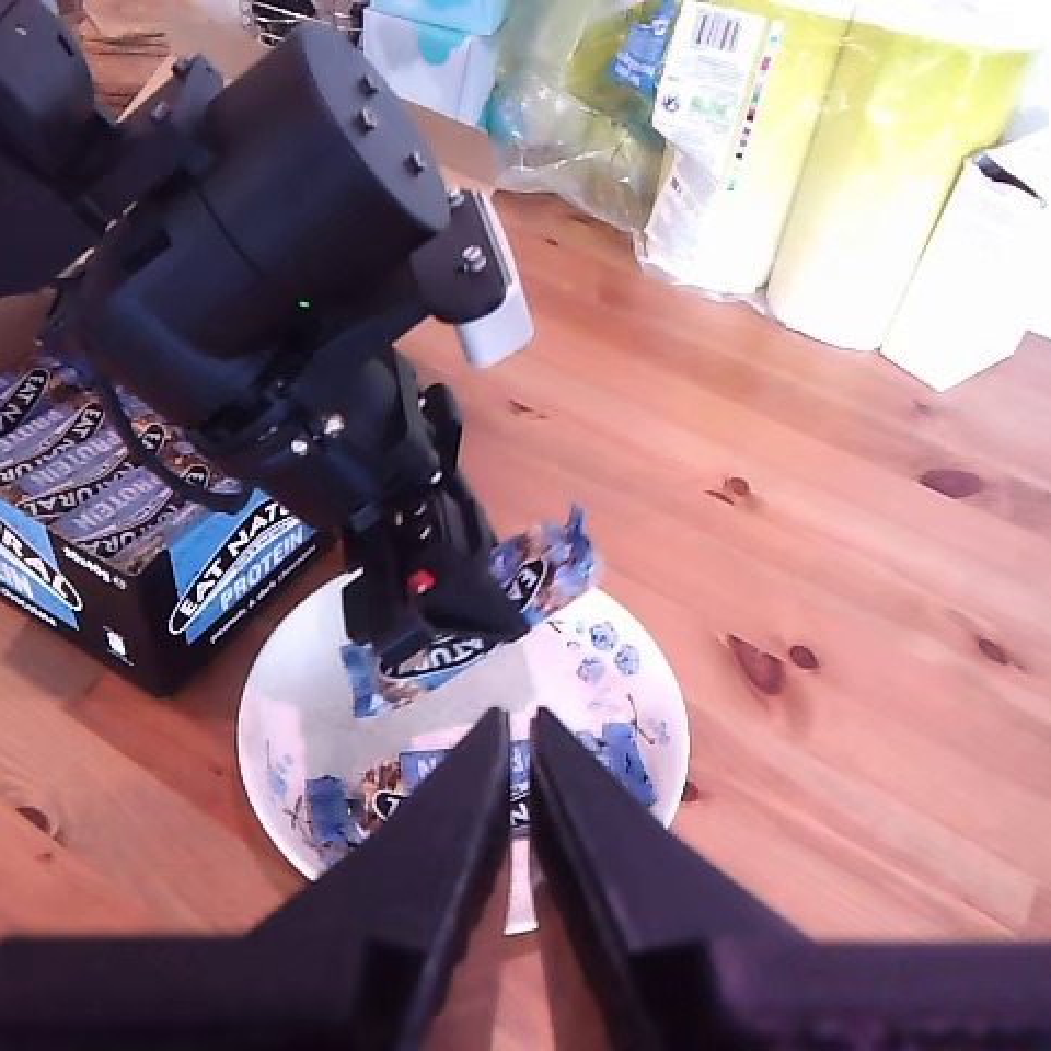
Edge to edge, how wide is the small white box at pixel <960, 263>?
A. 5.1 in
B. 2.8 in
B
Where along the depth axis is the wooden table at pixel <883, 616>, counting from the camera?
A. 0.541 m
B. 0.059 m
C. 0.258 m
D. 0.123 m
A
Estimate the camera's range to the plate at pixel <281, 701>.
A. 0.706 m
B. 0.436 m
B
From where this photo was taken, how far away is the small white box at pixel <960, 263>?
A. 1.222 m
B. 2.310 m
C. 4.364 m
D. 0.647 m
D
